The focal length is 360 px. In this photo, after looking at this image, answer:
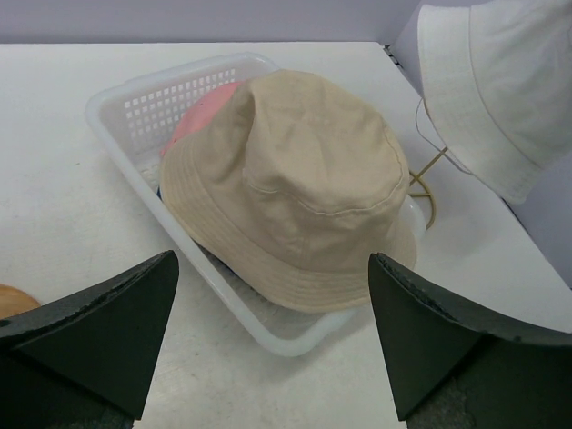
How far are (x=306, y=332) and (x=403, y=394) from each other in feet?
0.730

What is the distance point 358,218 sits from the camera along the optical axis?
258 millimetres

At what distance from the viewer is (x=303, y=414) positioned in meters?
0.377

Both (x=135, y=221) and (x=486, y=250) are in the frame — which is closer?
(x=135, y=221)

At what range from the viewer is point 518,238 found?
25.03 inches

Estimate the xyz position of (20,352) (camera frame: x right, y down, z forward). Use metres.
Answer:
(-0.046, 0.024, 0.061)

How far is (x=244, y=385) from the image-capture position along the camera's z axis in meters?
0.374

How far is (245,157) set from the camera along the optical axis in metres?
0.274

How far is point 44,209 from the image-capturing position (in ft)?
1.330

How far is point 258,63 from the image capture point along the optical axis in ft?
1.638

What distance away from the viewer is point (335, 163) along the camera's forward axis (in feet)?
0.876

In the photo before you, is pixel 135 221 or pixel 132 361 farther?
pixel 135 221

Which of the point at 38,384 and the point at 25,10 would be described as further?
the point at 25,10

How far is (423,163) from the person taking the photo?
659mm

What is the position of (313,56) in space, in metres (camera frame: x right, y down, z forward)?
(0.055, -0.320, 0.726)

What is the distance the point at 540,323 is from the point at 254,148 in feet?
1.818

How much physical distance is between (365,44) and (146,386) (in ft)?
2.830

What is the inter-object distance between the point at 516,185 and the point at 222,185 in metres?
0.313

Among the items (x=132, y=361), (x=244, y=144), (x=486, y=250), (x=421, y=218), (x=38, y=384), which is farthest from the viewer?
(x=486, y=250)

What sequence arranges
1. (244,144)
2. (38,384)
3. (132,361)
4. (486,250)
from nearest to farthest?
(38,384)
(132,361)
(244,144)
(486,250)

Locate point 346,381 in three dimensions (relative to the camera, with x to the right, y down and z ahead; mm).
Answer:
(69, 193, 409)

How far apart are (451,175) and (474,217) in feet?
0.296

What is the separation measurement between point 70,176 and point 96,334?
0.419 metres
